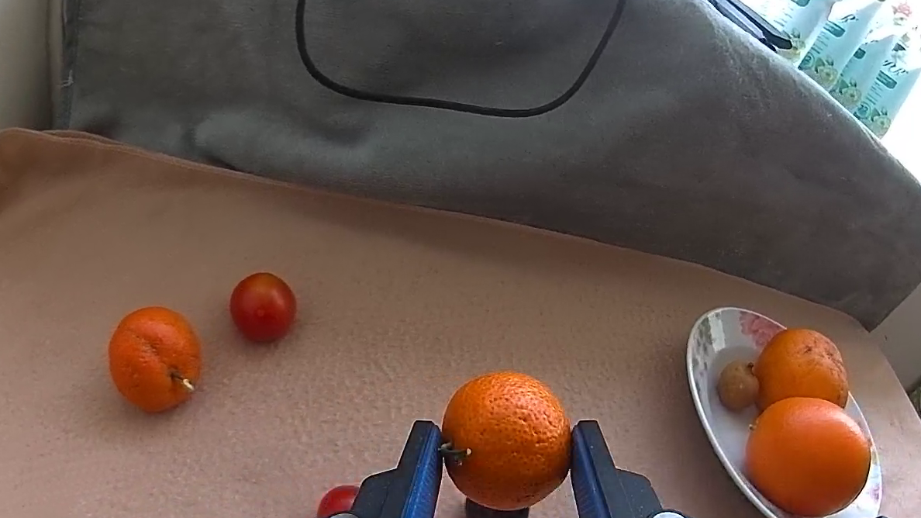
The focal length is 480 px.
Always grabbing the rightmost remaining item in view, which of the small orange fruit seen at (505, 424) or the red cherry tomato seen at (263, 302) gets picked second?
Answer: The red cherry tomato
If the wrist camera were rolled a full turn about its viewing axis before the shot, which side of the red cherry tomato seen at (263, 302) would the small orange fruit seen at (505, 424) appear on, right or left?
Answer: Right
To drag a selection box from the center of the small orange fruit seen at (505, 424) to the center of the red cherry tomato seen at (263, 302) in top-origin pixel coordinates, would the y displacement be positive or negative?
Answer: Negative
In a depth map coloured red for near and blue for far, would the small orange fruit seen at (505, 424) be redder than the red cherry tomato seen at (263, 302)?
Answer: Yes
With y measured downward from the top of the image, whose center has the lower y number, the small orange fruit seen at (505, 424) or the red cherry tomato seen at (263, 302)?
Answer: The red cherry tomato
